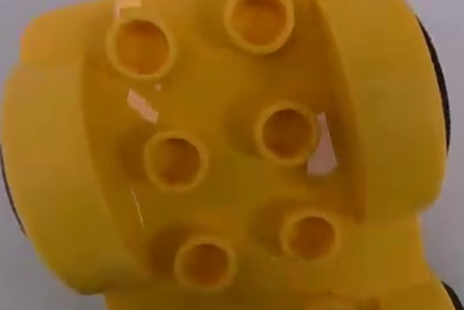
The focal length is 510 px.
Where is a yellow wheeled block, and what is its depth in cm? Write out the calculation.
Position in the image: (225, 136)
Edge pixels: (44, 259), (431, 202)
Size in pixels = √((431 − 44)² + (259 − 202)²) = 391 px
Physical size ≈ 5.0 cm
Depth = focal length × physical size ÷ size in pixels = 510 × 5.0 ÷ 391 = 6.5 cm
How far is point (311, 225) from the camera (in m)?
0.070
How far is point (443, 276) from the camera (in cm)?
10.6
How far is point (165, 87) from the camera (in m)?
0.065
